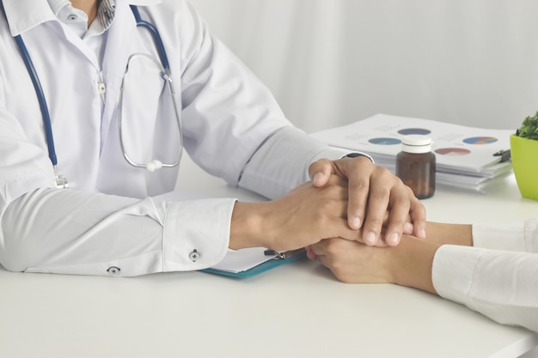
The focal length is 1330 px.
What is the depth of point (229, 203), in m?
1.249
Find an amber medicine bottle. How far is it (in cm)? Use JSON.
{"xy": [417, 165], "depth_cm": 144.0}
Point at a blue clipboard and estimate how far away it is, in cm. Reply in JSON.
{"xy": [263, 265], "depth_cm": 123.0}
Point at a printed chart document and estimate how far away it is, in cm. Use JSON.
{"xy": [448, 147], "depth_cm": 157.4}
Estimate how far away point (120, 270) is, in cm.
122.8
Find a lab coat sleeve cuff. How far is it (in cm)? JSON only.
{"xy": [196, 233], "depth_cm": 122.3}
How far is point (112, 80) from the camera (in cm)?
144.3
